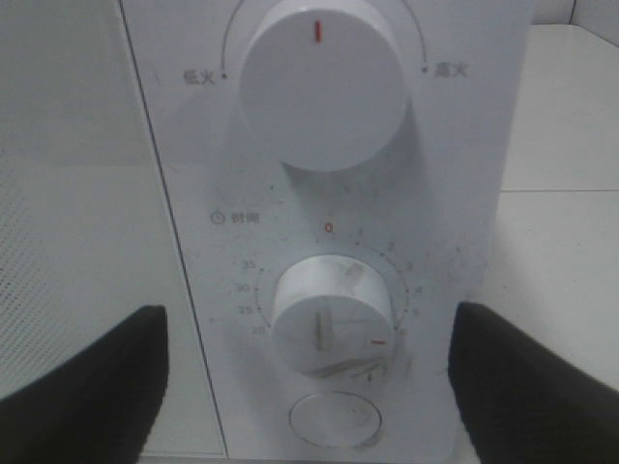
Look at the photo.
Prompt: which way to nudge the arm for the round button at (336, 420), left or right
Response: Right

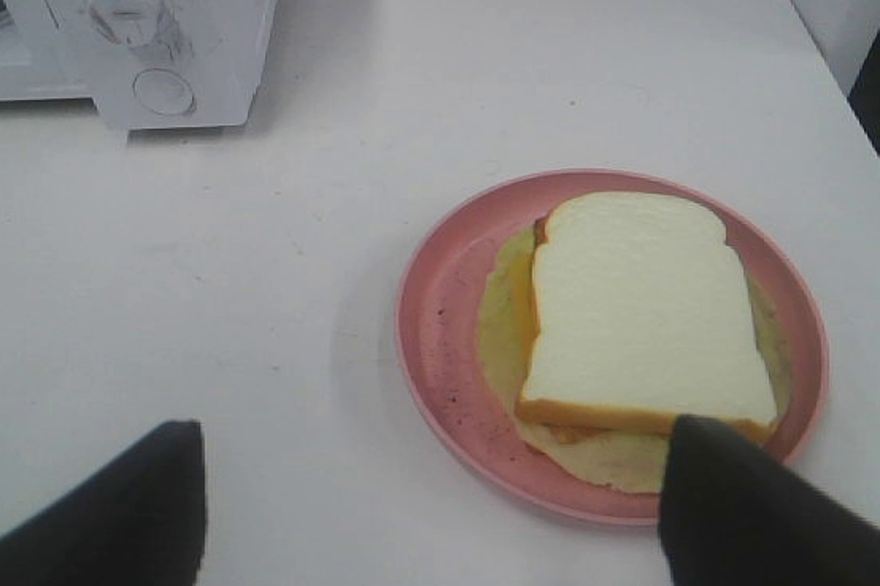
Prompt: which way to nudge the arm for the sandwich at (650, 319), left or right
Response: Right

